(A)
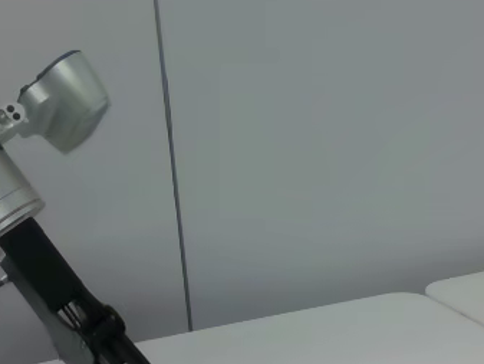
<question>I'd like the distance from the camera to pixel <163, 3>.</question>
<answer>0.777m</answer>
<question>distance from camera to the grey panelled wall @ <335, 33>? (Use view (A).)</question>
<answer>0.820m</answer>
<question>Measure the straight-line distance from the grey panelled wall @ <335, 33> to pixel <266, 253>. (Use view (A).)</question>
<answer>0.222m</answer>
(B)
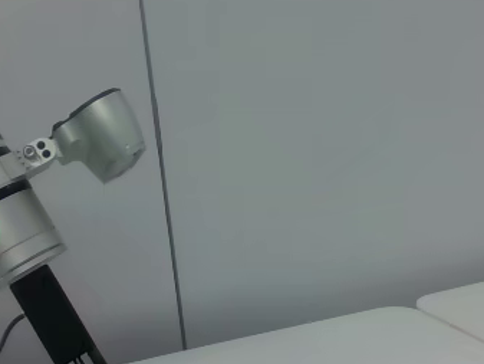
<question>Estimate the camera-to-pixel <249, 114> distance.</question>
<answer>0.829m</answer>
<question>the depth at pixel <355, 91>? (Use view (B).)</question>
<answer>0.851m</answer>
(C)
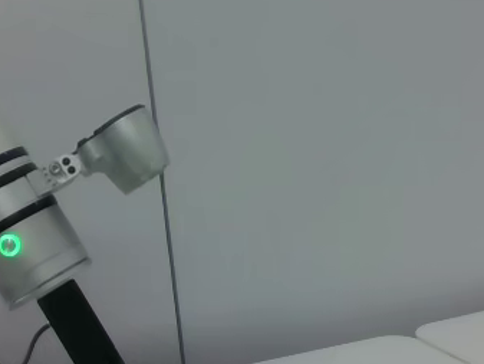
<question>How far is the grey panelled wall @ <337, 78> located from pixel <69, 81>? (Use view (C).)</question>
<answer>0.257m</answer>
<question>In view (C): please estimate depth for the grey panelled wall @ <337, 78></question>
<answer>0.848m</answer>
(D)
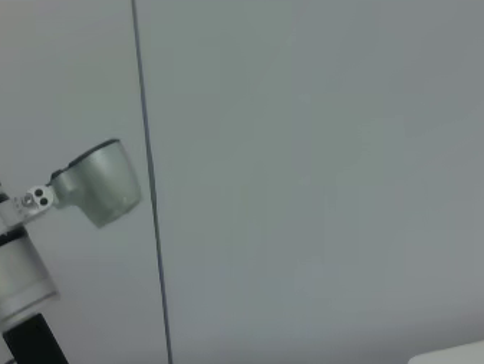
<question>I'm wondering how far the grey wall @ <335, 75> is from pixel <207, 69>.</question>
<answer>0.127m</answer>
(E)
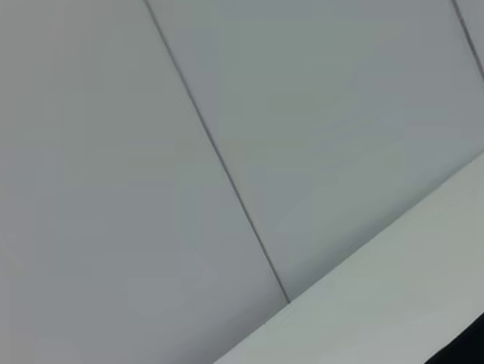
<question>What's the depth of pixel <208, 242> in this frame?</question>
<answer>0.911m</answer>
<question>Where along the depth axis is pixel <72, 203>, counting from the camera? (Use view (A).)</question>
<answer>0.799m</answer>
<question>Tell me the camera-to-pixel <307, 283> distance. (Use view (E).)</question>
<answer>0.974m</answer>
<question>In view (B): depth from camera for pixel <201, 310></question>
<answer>0.855m</answer>
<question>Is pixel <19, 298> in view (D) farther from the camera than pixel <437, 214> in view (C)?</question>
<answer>No</answer>
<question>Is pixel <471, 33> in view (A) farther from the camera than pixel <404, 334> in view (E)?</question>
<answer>Yes</answer>
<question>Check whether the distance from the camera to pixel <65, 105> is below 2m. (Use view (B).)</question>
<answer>Yes</answer>
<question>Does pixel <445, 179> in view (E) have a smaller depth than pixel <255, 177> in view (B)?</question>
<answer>No</answer>
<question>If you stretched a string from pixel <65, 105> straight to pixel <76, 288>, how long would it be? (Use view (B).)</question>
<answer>0.173m</answer>
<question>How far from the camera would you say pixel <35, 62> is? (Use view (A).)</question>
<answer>0.764m</answer>
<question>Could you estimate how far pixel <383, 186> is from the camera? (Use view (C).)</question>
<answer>0.880m</answer>
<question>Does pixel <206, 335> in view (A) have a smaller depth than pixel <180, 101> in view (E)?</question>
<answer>Yes</answer>
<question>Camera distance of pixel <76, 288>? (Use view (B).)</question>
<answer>0.820m</answer>
